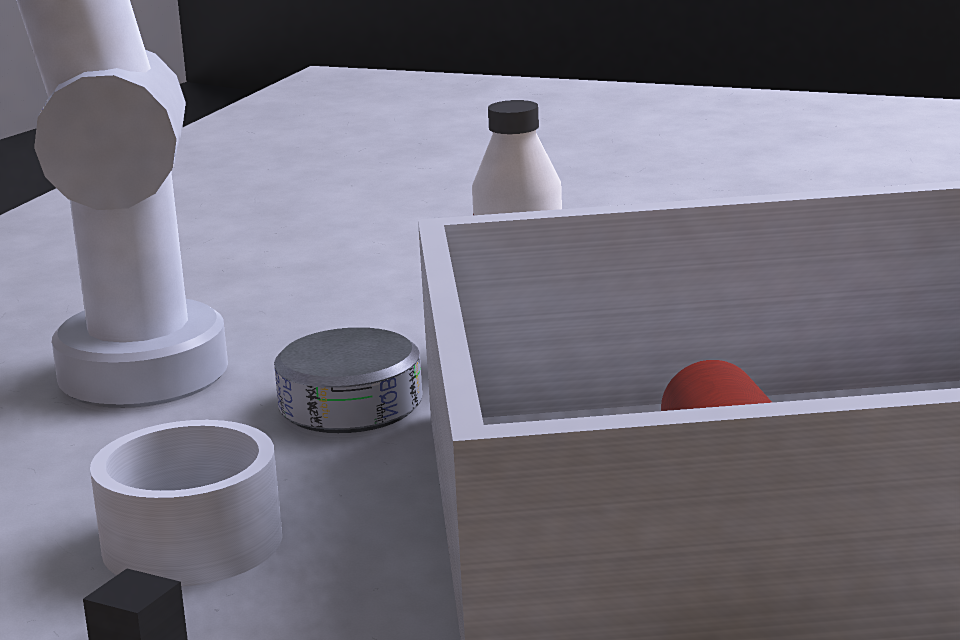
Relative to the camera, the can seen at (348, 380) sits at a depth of 41.3 inches.
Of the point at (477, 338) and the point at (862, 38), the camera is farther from the point at (862, 38).
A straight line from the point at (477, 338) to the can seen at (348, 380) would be 3.0 inches long.
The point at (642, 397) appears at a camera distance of 42.1 inches.
